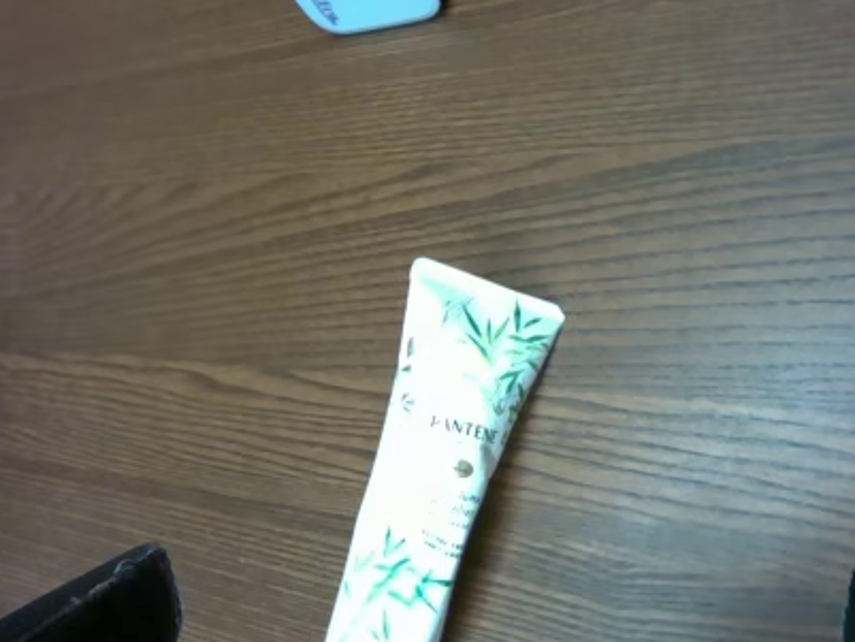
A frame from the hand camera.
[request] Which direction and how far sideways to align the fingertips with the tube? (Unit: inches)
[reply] 0.6 inches to the left
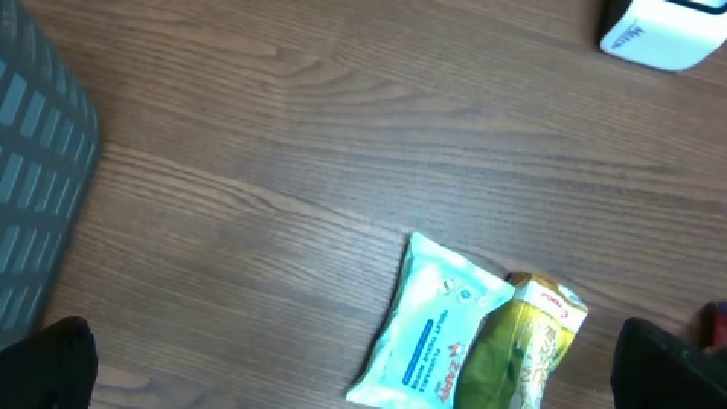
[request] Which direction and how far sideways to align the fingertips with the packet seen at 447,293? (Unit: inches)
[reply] 3.0 inches to the right
